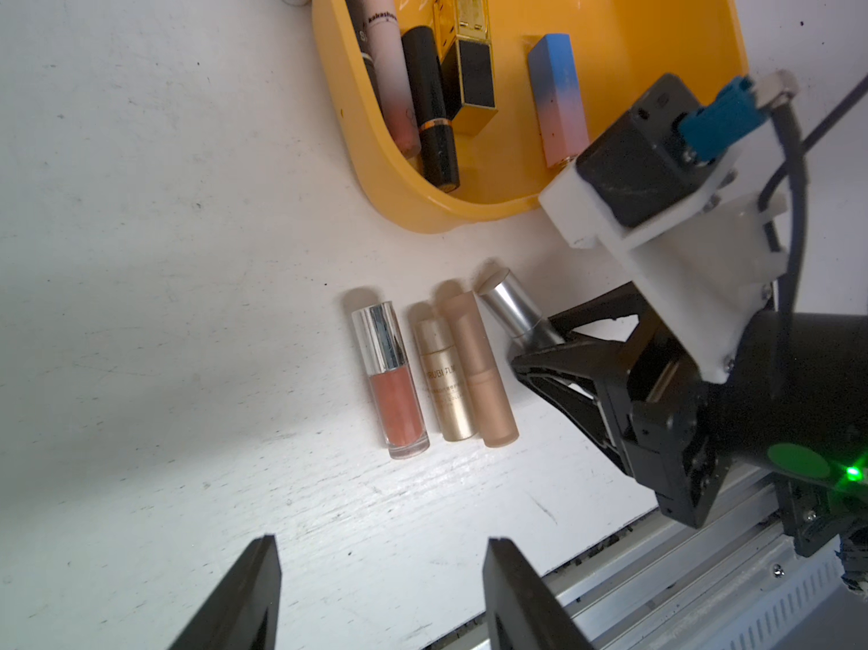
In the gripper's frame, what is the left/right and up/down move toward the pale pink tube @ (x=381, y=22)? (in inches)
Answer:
It's 0.3 in to the left and 5.3 in up.
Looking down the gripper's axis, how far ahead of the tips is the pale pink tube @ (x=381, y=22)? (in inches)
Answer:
About 7.3 in along the axis.
